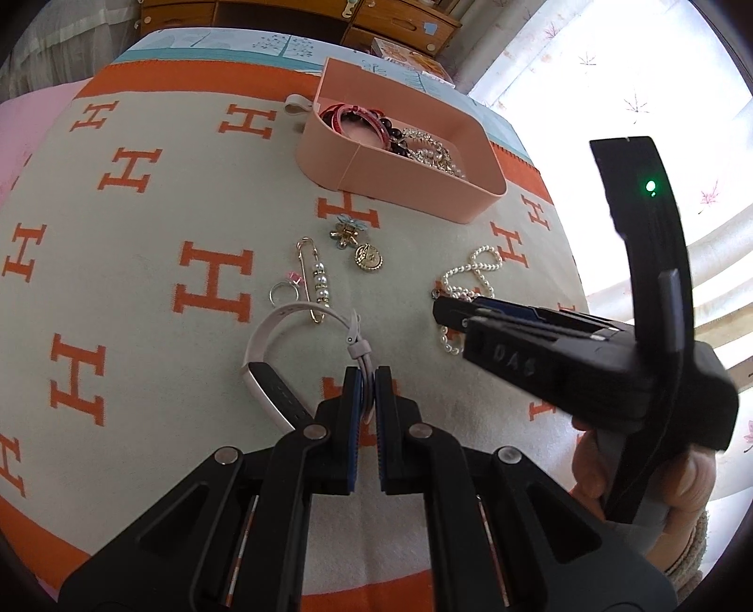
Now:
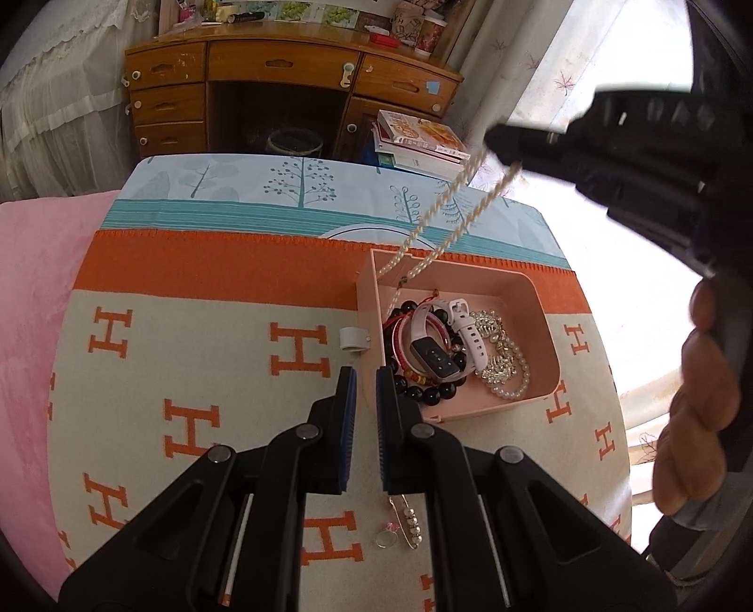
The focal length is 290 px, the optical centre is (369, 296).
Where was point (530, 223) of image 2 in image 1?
[497, 123]
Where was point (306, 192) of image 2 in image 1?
[287, 50]
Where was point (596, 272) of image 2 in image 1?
[562, 179]
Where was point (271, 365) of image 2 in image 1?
[220, 126]
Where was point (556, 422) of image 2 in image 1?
[511, 264]
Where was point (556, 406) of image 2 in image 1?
[510, 249]
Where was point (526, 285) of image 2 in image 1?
[476, 127]
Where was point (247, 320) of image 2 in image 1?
[211, 102]
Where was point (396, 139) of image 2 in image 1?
[384, 58]
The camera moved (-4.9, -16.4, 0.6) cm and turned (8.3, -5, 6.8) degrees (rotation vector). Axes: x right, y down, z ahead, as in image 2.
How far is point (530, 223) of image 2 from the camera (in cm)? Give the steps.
In image 1: (497, 123)
Lens distortion: too large to triangulate
Estimated depth ≈ 46.9 cm
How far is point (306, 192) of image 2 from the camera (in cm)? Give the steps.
In image 1: (287, 50)
Lens distortion: too large to triangulate
Estimated depth ≈ 34.3 cm
